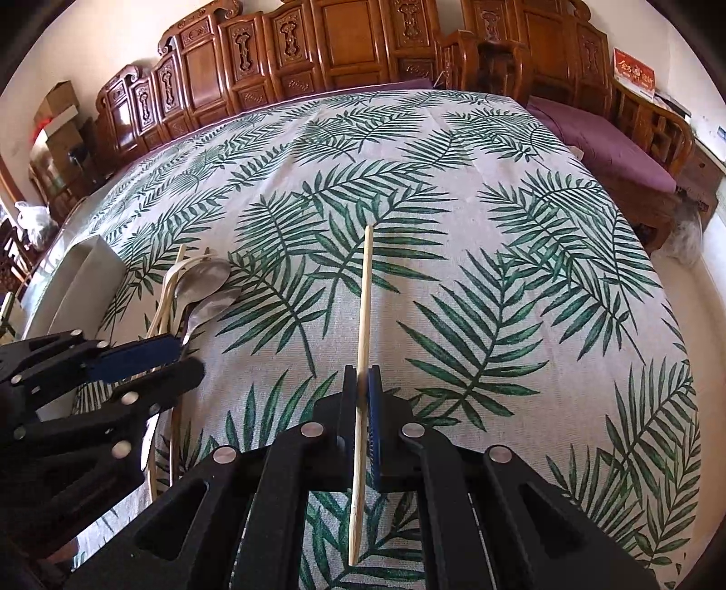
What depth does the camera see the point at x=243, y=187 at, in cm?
26 centimetres.
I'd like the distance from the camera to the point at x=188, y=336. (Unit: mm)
163 millimetres.
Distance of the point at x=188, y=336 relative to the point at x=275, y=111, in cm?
48 centimetres.
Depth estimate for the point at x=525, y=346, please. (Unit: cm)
13 centimetres.
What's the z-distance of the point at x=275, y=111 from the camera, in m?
0.43 metres.
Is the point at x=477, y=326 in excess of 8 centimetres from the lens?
Yes.
